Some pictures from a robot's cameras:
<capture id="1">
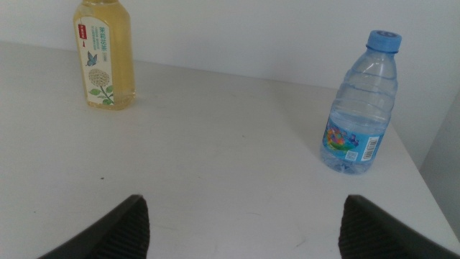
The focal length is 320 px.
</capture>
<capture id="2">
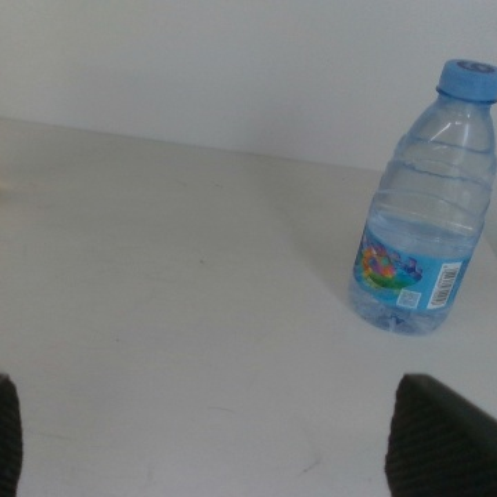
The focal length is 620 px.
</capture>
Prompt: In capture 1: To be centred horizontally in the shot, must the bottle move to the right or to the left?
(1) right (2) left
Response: 2

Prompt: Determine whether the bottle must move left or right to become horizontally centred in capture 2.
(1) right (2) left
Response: 2

